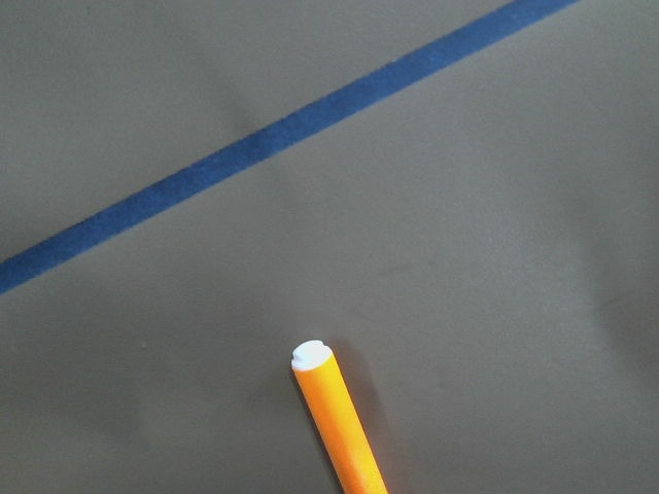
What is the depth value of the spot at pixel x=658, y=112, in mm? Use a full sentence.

The range from the camera to the spot at pixel x=658, y=112 is 179 millimetres.

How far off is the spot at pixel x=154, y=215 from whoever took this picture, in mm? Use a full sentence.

The spot at pixel x=154, y=215 is at a depth of 173 millimetres.

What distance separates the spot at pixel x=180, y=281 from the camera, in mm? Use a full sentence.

The spot at pixel x=180, y=281 is at a depth of 177 millimetres.

